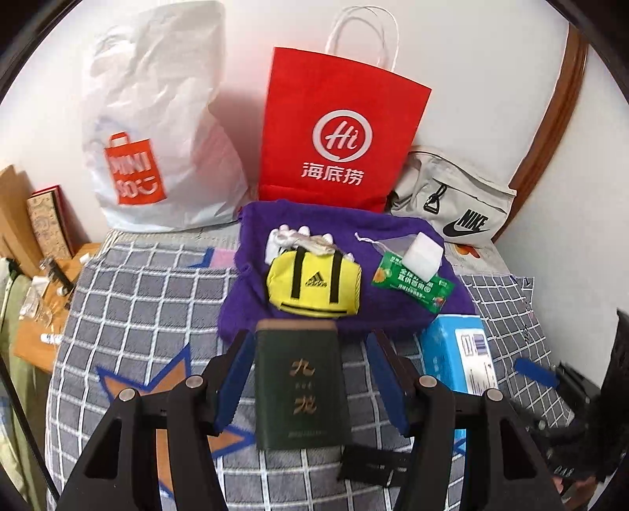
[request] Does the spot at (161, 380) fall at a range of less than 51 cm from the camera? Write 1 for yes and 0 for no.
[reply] 1
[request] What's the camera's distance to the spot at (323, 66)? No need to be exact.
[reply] 22 cm
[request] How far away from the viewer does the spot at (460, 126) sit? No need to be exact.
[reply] 40 cm
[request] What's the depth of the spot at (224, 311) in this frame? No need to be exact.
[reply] 24 cm
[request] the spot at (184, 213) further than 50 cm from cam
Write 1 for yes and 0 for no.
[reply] 0
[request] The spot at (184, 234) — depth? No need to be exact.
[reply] 34 cm
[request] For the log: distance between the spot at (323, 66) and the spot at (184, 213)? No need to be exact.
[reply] 27 cm
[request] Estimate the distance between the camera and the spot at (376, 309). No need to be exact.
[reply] 32 cm
